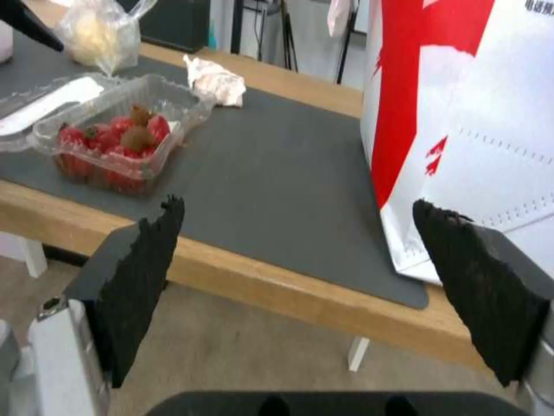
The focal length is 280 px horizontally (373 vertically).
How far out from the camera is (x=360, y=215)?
0.310 meters

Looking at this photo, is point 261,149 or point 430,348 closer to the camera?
point 430,348

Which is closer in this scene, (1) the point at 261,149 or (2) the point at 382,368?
(1) the point at 261,149

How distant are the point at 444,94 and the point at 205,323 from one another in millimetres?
1041

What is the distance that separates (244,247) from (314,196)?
0.367 feet

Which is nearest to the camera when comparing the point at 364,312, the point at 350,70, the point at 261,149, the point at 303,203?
the point at 364,312

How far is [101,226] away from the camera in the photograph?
0.716 ft

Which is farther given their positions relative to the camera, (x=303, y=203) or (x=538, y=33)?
(x=303, y=203)

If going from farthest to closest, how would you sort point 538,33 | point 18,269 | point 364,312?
point 18,269
point 364,312
point 538,33

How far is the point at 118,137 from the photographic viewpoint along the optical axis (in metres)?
0.255

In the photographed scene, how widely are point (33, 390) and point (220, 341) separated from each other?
104.9 centimetres

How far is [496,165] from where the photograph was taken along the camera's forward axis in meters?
0.194

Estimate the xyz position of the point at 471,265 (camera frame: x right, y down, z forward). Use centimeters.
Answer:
(6.4, 1.4, 9.2)

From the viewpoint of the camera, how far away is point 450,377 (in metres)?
1.174

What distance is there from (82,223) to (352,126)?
446 millimetres

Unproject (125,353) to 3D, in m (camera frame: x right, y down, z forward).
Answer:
(-0.043, 0.031, 0.079)

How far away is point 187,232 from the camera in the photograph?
0.234m

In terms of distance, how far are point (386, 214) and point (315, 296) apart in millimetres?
90

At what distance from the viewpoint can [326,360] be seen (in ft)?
3.589

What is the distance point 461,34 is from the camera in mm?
182

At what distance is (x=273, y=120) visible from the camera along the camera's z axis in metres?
0.458

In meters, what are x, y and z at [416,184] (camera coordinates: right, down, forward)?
(0.110, -0.014, 0.220)

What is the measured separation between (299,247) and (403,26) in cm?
16.0
